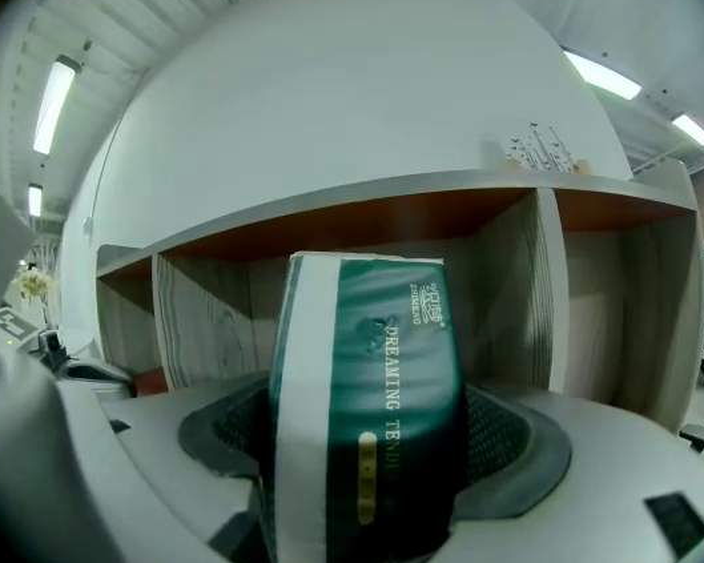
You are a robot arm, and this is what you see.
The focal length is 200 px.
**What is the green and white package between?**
The gripper's two dark fingers

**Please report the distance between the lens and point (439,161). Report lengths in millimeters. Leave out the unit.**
213

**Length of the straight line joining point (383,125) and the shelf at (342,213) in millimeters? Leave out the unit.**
206

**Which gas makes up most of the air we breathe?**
Nitrogen

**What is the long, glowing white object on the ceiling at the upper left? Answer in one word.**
Light

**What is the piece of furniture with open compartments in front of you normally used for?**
It is used for storing or displaying things.

